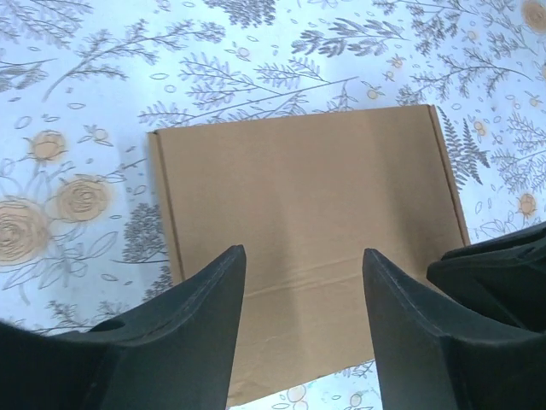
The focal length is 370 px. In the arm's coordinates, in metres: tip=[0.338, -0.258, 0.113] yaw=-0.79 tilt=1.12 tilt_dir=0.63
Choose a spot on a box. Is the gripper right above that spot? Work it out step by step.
Box: pixel (318, 187)
Going straight down, the gripper lands at: (269, 267)
Gap right in the image ≈ 0.029 m
Gap up in the image ≈ 0.051 m
Image right, in the arm's axes = (cos(yaw), sin(yaw)) = (cos(-0.79), sin(-0.79)) = (0.704, -0.710)
Image up, in the arm's axes = (-sin(yaw), cos(yaw)) = (0.710, 0.704)
Move = gap right × image right + gap up × image up = 0.029 × (0.704, -0.710) + 0.051 × (0.710, 0.704) = (0.057, 0.015) m
Target = tip + move = (0.338, -0.258) + (0.057, 0.015) = (0.395, -0.243) m
Distance to move = √(0.057² + 0.015²) = 0.059 m
Lined up (within 0.02 m)? 0.059 ≥ 0.02, so no
